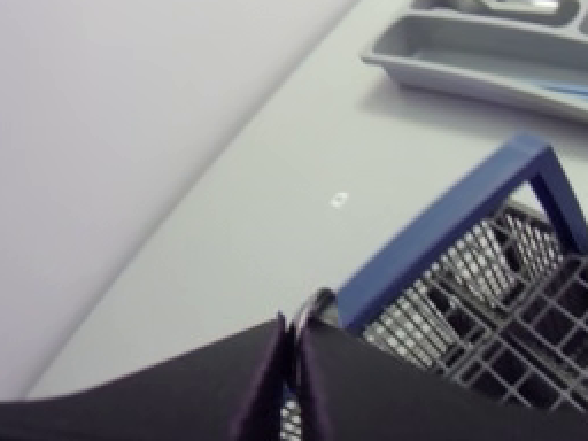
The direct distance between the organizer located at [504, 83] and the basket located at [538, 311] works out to 0.273 m.
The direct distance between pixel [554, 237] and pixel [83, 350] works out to 0.619 m.
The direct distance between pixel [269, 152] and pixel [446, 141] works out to 0.254 m.
